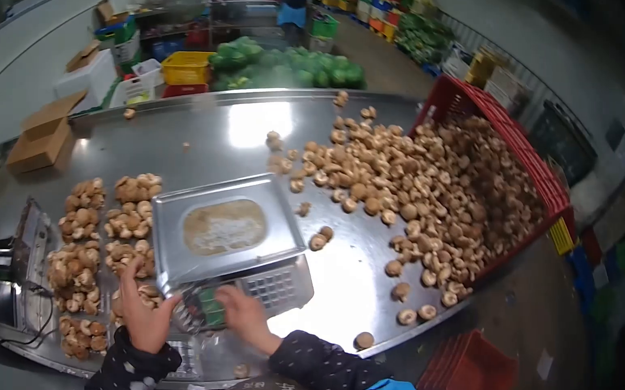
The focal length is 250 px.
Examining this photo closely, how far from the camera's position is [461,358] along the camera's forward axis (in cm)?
99.9

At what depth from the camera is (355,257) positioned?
0.695 m

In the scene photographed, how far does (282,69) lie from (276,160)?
65.41 inches

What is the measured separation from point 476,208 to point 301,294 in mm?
596

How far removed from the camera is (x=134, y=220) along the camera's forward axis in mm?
575

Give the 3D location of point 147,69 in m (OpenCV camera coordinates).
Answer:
(-1.876, -1.452, 2.126)

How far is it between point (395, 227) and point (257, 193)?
45.0 cm

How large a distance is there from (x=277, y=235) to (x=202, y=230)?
179 millimetres

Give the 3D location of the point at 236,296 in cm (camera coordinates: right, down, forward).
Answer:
(-12.1, 16.8, 37.1)

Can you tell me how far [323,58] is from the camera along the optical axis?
204.0cm

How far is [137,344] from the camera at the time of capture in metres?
0.227

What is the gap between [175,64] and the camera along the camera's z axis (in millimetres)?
2228

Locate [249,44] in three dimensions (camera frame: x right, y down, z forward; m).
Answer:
(-0.601, -1.505, 2.099)

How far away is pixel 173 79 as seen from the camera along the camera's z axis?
2229mm

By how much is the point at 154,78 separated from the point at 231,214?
250.7cm

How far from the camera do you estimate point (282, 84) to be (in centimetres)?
194.4

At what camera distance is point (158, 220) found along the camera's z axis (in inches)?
19.90

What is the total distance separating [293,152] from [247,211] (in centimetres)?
34.8
